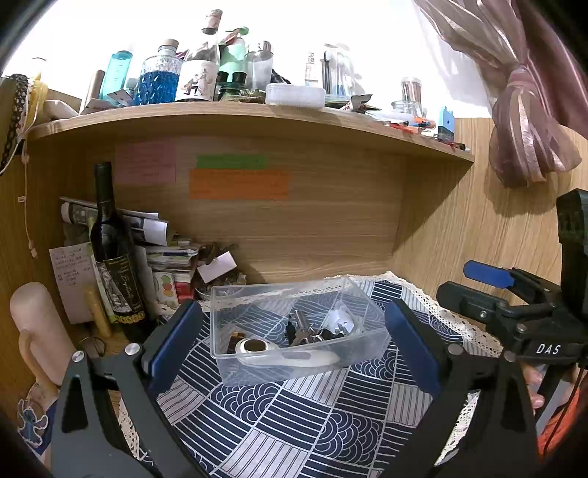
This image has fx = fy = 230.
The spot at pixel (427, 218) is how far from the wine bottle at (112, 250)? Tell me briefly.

They're about 61.7 cm apart.

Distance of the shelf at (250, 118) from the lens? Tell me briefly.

Around 22.9 cm.

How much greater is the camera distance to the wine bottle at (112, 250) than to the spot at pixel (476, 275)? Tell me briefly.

Close to 6.5 cm.

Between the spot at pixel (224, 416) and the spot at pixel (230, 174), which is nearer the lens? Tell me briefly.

Going with the spot at pixel (224, 416).

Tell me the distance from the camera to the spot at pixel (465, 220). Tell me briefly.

It's 36.3 cm away.

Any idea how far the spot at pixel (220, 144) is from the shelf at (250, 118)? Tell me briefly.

My estimate is 20.1 cm.

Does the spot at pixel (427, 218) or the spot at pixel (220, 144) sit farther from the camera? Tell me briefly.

The spot at pixel (427, 218) is the farther one.

